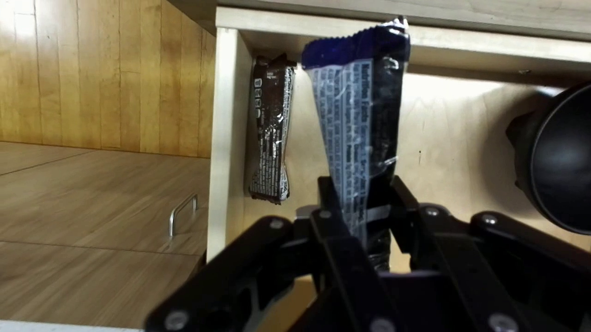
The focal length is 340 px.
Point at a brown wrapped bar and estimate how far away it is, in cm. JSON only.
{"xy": [272, 129], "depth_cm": 29.0}
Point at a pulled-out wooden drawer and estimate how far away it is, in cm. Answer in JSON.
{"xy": [224, 139], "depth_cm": 22.8}
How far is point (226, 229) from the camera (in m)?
0.243
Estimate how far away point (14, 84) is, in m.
1.015
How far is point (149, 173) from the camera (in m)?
0.735
